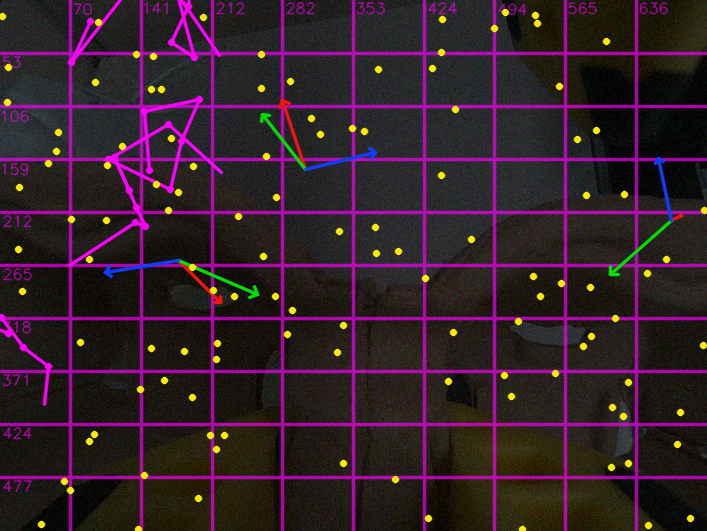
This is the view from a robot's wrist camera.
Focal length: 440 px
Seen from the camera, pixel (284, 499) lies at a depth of 7 cm.
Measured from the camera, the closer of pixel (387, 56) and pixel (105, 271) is pixel (105, 271).
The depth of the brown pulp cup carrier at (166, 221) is 8 cm.
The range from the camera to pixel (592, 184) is 43 cm.
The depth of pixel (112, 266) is 9 cm.
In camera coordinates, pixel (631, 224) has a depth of 7 cm.
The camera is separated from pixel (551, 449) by 7 cm.
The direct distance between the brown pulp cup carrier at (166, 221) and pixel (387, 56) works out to 56 cm.
